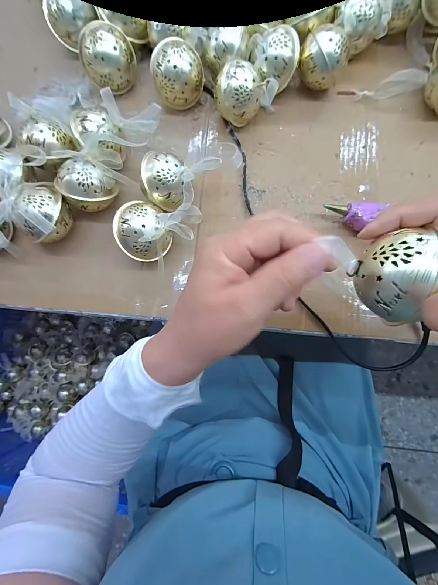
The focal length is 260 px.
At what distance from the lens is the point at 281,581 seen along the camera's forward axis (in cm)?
16.4

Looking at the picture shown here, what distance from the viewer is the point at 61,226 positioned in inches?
10.72

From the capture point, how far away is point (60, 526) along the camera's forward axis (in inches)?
7.19

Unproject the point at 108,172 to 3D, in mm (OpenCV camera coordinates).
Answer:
(-116, -126, 273)

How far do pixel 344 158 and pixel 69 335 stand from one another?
0.939m

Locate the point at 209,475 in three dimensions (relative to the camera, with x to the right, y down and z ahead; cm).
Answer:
(-1.1, 21.8, 30.9)

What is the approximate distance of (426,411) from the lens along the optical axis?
1015mm

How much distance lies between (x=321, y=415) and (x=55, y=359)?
0.892 m

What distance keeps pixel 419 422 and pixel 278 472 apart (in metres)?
1.063

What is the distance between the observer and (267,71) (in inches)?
11.35

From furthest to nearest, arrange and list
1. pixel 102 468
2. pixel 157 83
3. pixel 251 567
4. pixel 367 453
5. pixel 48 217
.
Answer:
pixel 367 453, pixel 157 83, pixel 48 217, pixel 102 468, pixel 251 567

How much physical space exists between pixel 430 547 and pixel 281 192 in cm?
75.5

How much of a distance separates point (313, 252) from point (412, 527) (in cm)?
77.1

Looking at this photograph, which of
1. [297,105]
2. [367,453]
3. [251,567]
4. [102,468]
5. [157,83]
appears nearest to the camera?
[251,567]

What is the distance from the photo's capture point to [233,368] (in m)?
0.414

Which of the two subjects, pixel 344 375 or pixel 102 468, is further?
pixel 344 375

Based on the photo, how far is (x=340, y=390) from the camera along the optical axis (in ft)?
1.420

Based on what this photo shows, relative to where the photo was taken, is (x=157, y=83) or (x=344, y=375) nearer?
(x=157, y=83)

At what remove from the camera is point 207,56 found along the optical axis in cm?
29.4

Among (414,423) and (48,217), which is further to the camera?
(414,423)

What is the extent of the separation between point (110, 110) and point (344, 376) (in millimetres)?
491

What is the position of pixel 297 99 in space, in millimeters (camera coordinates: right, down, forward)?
(97, -240, 322)

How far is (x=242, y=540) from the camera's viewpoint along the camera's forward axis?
0.181m
